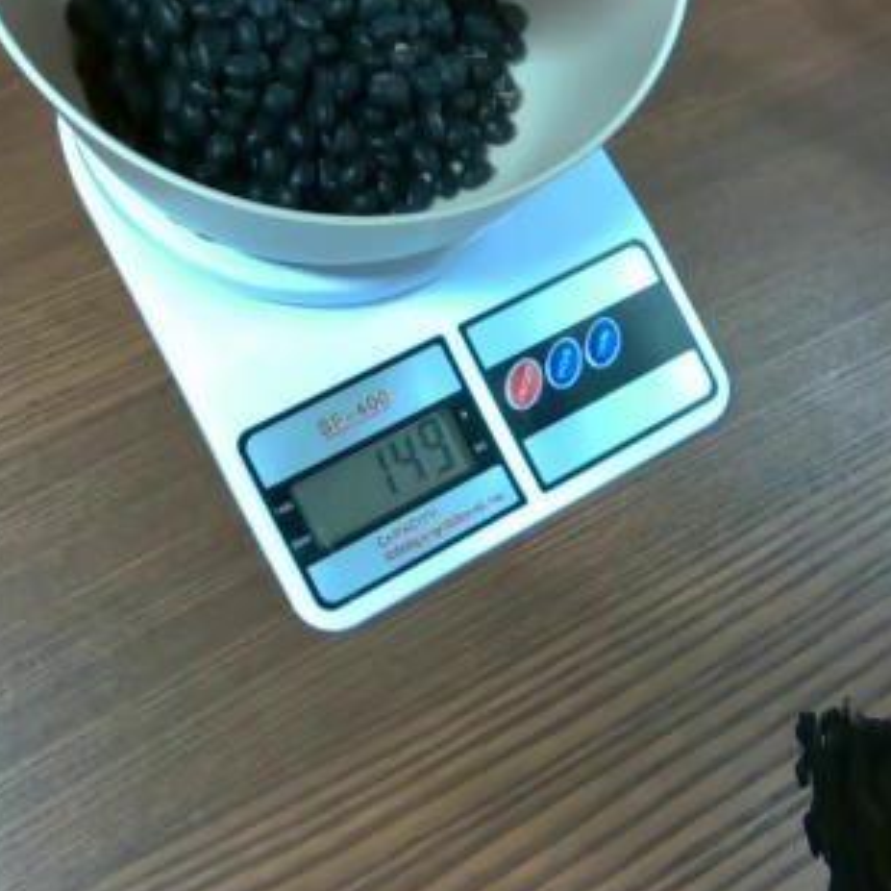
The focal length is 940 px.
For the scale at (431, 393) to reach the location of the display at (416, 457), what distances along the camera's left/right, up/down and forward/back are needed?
4 mm left, 18 mm down and 3 mm back
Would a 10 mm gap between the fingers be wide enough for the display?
No
